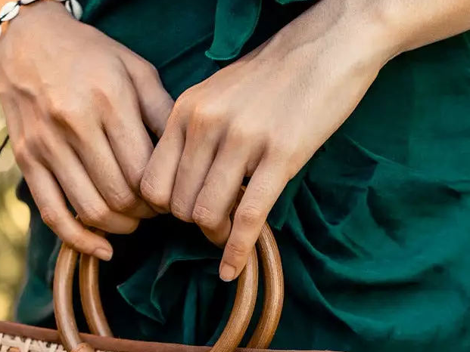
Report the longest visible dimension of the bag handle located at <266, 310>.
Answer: 4.4 inches.
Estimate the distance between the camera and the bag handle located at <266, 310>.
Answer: 26.5 inches.
